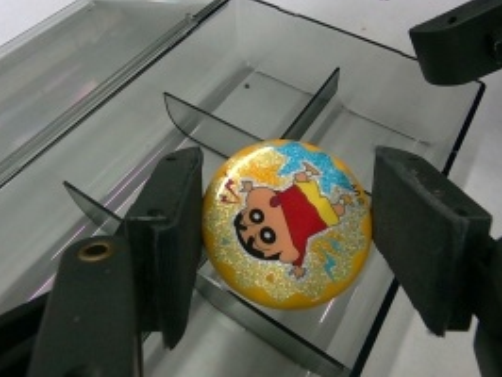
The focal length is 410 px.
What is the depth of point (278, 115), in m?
0.212
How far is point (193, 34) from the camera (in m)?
0.187
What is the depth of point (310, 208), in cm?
9.0
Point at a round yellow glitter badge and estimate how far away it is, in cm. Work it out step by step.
Position in the image: (285, 215)
Edge pixels: (286, 140), (286, 308)
Size in pixels = 308 - 140 = 168 px
True size ≈ 3.7 cm
Depth = focal length · true size / size in pixels = 410 · 3.7 / 168 = 9.0 cm
